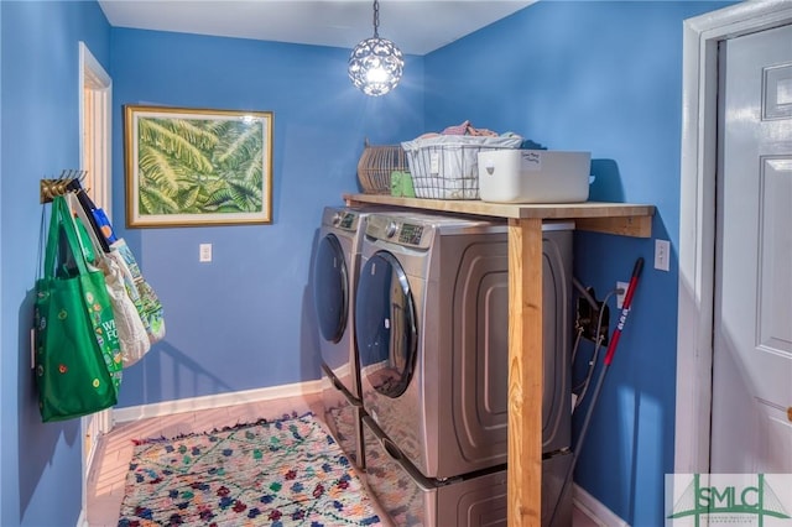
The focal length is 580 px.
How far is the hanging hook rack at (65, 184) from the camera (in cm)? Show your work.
Opposite edges: (39, 192), (87, 174)
Actual size ≈ 16.1 cm
Size in the image = √((87 - 39)² + (192 - 174)²) = 51 px
Distance = focal length · actual size / size in the image = 580 · 16.1 / 51 = 183.1 cm
